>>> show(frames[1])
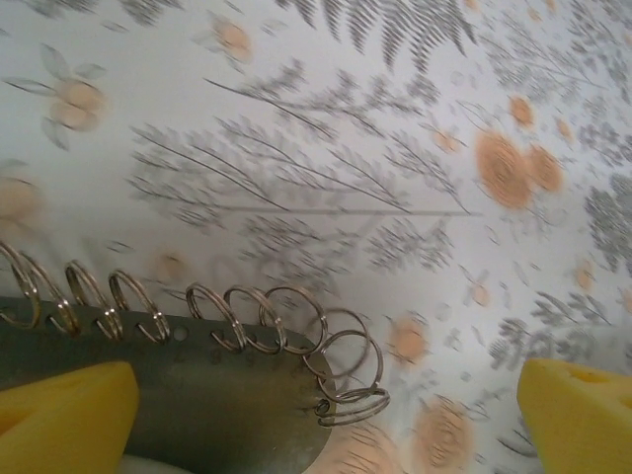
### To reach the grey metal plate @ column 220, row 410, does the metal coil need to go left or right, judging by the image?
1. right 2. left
2.

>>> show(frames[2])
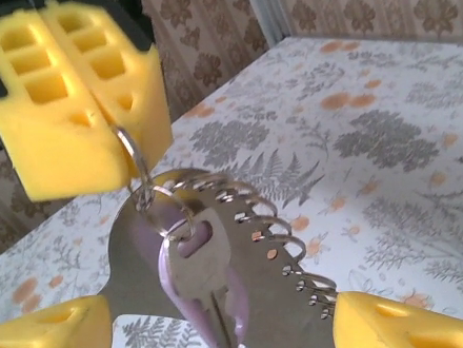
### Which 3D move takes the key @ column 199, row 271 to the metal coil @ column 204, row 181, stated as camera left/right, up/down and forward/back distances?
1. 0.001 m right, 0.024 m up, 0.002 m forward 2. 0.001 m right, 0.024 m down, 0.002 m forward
1.

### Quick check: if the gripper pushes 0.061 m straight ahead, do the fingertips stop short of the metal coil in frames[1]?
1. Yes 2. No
2.

